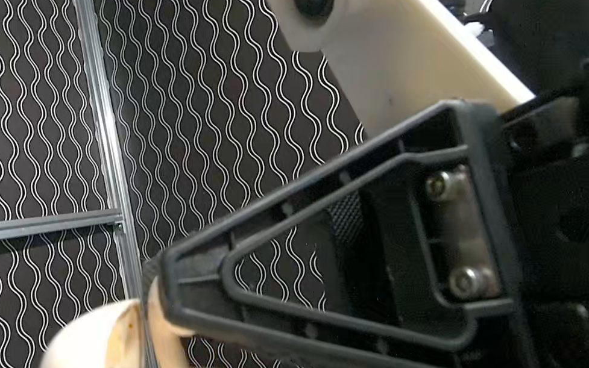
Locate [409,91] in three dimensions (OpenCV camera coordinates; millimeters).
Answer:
(34, -27, 141)

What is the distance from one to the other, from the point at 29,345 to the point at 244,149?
0.558 meters

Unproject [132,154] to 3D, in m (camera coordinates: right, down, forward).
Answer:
(-0.409, -0.071, 0.967)

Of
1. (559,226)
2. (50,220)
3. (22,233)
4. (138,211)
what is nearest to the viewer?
(559,226)

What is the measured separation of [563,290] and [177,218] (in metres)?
0.889

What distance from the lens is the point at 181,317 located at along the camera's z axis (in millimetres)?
77

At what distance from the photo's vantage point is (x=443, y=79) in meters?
0.133

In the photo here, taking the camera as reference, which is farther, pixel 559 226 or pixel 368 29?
pixel 368 29

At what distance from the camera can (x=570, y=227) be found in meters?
0.098

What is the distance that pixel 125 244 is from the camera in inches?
37.35

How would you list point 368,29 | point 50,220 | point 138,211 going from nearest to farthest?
1. point 368,29
2. point 50,220
3. point 138,211

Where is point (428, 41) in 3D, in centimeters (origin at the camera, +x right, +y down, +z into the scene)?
(3.6, -3.7, 13.1)

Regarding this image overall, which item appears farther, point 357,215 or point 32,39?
point 32,39

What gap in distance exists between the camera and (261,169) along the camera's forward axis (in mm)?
835

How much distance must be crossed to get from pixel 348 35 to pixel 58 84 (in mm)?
934

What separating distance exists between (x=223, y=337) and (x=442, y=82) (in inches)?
3.74

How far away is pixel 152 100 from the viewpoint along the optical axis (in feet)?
3.074

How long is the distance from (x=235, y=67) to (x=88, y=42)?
0.432 metres

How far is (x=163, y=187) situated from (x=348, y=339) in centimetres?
90.5

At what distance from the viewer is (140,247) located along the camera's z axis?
0.963m

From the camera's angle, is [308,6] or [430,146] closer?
[430,146]

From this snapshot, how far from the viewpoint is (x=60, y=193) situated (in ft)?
2.667

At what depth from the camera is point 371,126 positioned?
0.513ft
